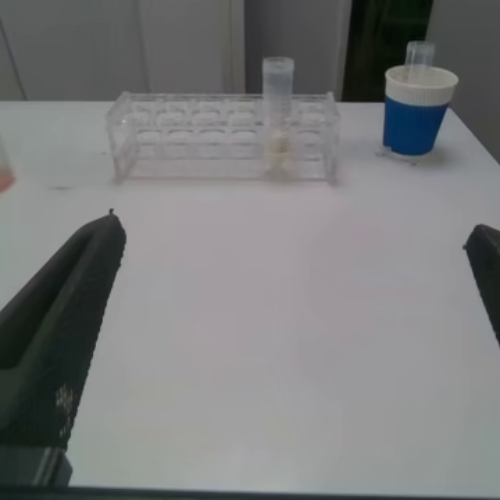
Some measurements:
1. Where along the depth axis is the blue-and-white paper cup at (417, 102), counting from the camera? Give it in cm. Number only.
48
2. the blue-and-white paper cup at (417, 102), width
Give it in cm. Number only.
6
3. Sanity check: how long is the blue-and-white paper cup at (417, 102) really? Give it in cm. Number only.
9
